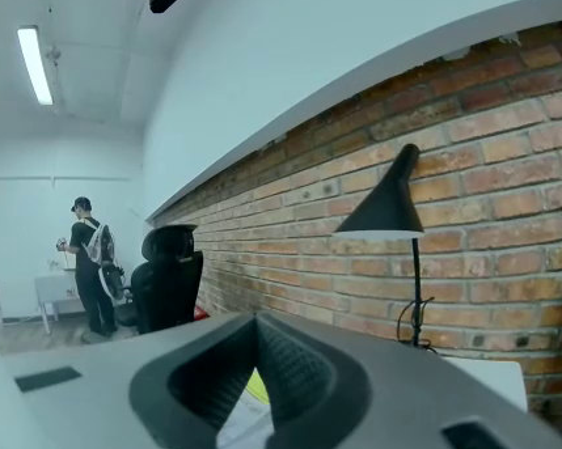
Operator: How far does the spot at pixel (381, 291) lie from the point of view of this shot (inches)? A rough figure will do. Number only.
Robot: 20
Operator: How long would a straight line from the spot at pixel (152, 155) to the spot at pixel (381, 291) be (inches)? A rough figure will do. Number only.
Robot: 101
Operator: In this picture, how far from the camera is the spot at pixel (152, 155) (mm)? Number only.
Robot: 2001
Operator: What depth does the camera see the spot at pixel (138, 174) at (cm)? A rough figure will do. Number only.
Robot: 260
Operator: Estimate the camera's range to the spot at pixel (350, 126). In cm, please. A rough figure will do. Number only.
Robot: 54
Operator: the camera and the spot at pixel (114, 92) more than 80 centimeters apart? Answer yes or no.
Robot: Yes
